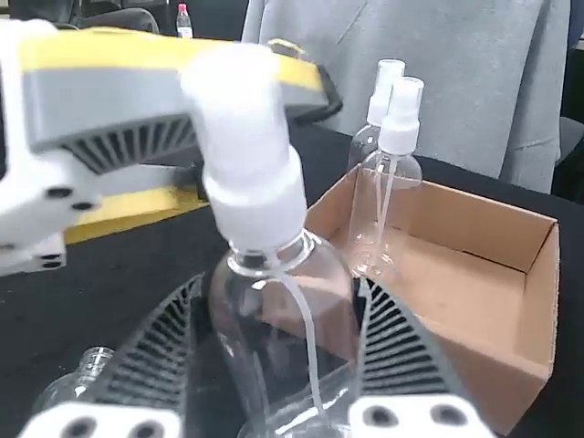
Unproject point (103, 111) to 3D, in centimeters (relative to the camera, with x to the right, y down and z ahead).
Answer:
(-3.7, -2.1, 8.4)

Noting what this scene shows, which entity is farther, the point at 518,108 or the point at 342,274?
the point at 518,108

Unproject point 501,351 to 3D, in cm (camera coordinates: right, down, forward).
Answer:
(10.8, 6.9, 20.9)

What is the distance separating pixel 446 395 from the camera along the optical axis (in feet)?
0.283

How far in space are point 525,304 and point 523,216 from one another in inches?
2.35

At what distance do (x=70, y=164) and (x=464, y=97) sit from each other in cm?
56.5

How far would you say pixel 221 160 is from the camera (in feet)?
0.290

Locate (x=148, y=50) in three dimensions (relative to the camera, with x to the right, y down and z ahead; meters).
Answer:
(-0.029, -0.035, 0.087)

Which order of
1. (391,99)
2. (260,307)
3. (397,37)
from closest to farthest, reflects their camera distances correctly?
1. (260,307)
2. (391,99)
3. (397,37)

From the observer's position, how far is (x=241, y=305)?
0.111 meters

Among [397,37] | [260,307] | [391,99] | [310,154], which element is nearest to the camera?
[260,307]

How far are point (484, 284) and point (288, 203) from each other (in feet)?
0.836

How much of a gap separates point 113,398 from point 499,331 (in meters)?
0.254

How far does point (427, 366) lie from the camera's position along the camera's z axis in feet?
0.305

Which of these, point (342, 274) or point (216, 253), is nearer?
point (342, 274)

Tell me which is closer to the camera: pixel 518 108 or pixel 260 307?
pixel 260 307

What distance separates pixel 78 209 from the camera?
96 millimetres

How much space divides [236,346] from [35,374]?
18.5 cm

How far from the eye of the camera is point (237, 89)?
8.1 centimetres

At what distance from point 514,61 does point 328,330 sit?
0.531m

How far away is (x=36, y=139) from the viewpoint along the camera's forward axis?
0.083m

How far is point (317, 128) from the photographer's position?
493mm

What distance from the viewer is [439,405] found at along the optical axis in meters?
0.084
